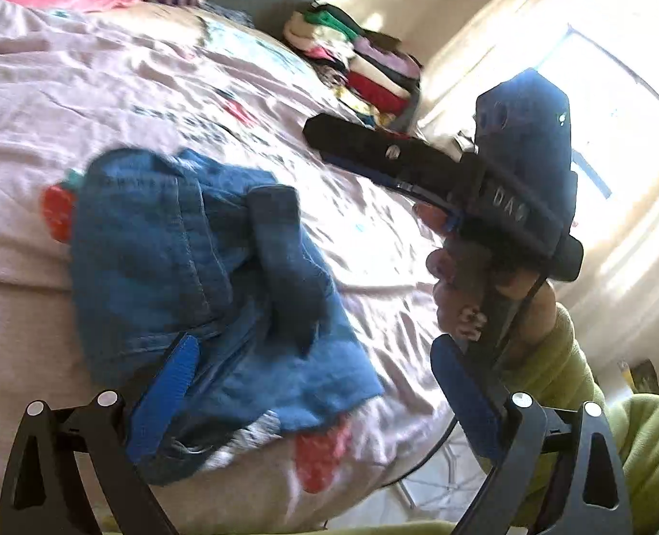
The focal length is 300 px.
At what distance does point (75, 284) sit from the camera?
3.96 inches

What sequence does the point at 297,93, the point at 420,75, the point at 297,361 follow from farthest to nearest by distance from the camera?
the point at 420,75 → the point at 297,93 → the point at 297,361

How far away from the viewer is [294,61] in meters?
1.106

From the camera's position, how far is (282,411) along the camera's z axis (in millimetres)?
152

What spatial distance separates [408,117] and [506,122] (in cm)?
194.0

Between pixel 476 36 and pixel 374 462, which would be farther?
pixel 476 36

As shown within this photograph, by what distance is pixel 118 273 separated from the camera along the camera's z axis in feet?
0.361

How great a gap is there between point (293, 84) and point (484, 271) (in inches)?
28.02

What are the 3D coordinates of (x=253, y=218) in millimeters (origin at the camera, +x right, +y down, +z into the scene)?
(-43, -28, 162)

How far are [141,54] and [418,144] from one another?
0.446 meters

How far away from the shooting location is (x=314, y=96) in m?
0.681

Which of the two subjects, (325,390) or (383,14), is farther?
(383,14)

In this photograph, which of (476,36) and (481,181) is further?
(476,36)

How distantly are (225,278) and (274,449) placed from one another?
10.7 cm

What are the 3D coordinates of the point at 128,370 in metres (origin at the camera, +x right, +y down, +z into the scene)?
(-0.085, 0.045, 0.098)

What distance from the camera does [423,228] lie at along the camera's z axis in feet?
1.747

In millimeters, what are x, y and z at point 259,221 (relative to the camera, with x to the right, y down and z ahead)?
(-40, -26, 162)

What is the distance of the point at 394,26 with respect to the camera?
1.937 m

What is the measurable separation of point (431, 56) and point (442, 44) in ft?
0.538

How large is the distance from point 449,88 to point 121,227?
6.801 ft

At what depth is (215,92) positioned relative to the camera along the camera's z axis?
1.167 ft

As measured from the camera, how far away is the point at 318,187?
38.0cm

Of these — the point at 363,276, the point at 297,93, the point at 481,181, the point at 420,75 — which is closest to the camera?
the point at 481,181
